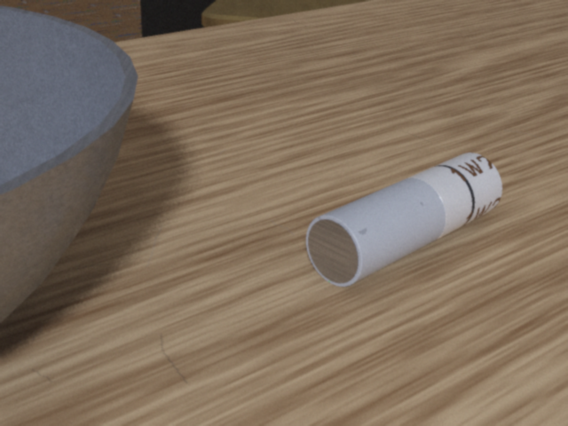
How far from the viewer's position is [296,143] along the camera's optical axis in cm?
34.2

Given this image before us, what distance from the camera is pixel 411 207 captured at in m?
0.249

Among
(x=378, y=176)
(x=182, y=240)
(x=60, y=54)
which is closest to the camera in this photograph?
(x=60, y=54)

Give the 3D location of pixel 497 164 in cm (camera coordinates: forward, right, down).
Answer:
(32.7, 8.1, -1.8)

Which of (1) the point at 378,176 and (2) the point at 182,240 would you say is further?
(1) the point at 378,176

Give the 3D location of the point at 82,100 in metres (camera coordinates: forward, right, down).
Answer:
(0.234, -0.055, -0.030)

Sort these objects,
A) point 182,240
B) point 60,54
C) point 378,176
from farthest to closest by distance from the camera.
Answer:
point 378,176 → point 182,240 → point 60,54

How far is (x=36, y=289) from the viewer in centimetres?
23.8

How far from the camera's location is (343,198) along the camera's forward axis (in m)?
0.297

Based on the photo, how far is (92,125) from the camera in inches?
8.81

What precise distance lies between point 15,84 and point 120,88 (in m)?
0.067

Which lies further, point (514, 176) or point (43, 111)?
point (514, 176)

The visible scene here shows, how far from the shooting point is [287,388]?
201 millimetres

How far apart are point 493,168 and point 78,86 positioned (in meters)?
0.131

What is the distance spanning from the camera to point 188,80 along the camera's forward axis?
1.356 ft

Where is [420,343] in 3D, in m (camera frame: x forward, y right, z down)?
(0.219, 0.035, 0.033)

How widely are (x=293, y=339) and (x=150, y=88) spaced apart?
0.213 m

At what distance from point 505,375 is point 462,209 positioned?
69 millimetres

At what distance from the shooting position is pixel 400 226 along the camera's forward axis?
243mm

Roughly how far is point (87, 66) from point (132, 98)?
0.174 ft

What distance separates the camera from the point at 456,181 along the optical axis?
264mm

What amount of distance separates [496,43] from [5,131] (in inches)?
12.48

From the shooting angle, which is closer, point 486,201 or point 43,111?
point 43,111
